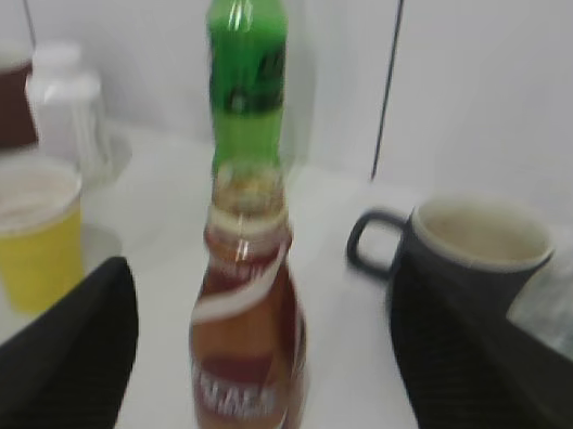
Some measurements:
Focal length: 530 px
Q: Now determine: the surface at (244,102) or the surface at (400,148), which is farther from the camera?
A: The surface at (400,148).
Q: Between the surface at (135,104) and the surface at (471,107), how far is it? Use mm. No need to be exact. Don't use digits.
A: Three hundred forty-eight millimetres.
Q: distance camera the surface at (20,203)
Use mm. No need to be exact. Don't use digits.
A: Three hundred fifty-eight millimetres.
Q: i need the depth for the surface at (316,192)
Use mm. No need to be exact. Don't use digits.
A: Four hundred eighty-six millimetres.
